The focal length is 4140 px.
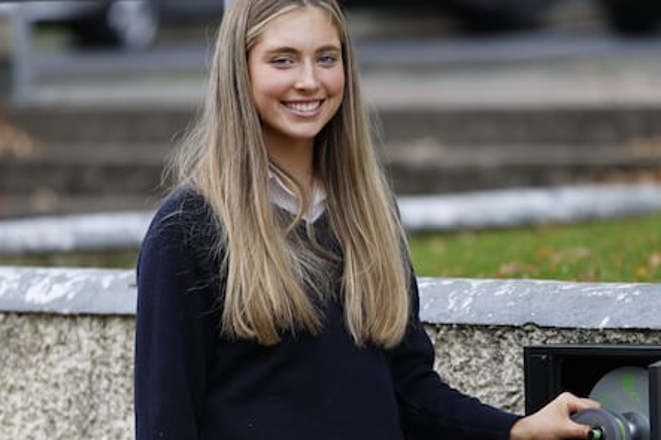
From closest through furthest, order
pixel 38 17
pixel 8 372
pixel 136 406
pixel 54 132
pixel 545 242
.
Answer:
pixel 136 406, pixel 8 372, pixel 545 242, pixel 54 132, pixel 38 17

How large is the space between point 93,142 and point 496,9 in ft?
42.8

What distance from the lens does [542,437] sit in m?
6.38

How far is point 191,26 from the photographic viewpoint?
118ft

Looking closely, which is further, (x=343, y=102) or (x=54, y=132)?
(x=54, y=132)

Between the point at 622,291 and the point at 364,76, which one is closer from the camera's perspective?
the point at 622,291

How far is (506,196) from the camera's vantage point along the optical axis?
49.3 ft

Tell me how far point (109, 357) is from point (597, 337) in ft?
4.03

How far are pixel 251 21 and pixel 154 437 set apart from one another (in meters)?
0.67

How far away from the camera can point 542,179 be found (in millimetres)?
17981

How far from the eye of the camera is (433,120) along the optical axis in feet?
64.3

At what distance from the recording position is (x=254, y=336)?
19.9 feet

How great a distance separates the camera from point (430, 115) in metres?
19.6

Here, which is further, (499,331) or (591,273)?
(591,273)

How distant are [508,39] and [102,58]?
11.4 ft

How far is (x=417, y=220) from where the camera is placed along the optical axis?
1430 centimetres

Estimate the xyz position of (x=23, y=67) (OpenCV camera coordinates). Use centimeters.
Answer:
(-158, -78, 2135)

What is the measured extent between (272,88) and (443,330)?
1101 millimetres

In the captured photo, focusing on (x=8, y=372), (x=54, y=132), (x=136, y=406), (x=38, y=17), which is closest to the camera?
(x=136, y=406)

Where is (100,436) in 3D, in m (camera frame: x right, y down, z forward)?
(-0.43, 0.41, 7.78)

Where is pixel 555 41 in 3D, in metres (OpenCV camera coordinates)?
(1.69, -1.34, 31.04)

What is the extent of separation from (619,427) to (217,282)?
0.68 metres

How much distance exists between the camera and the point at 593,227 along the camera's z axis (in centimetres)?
1320
